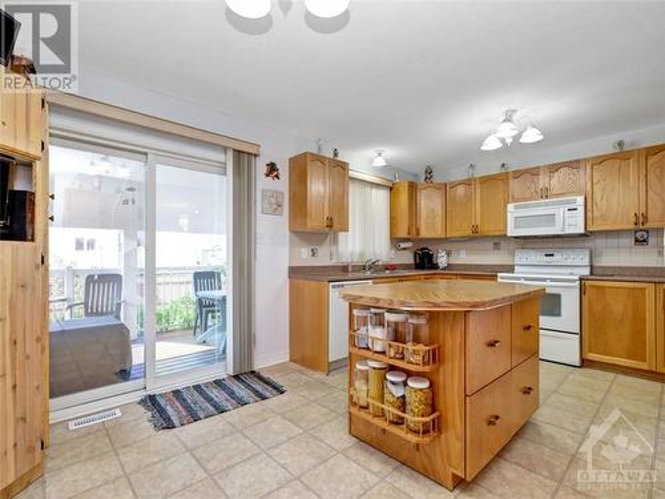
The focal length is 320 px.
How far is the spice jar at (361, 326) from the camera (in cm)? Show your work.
Edge pixels: (360, 308), (360, 348)
Actual size ≈ 22.7 cm
Size in the image = 348 - 308 = 40 px
Distance from the camera = focal length * actual size / size in the image = 320 * 22.7 / 40 = 181.6 cm
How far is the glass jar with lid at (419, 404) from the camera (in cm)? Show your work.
Edge pixels: (419, 376), (419, 433)
Actual size ≈ 27.9 cm
Size in the image = 433 - 376 = 57 px
Distance from the camera = focal length * actual size / size in the image = 320 * 27.9 / 57 = 156.6 cm
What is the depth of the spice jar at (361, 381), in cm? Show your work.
Edge pixels: (361, 360), (361, 407)
Actual size ≈ 26.9 cm
Size in the image = 407 - 360 = 47 px
Distance from the camera = focal length * actual size / size in the image = 320 * 26.9 / 47 = 183.1 cm
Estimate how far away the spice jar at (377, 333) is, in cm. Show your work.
Edge pixels: (377, 308), (377, 352)
Actual size ≈ 24.0 cm
Size in the image = 352 - 308 = 44 px
Distance from the camera = focal length * actual size / size in the image = 320 * 24.0 / 44 = 174.5 cm
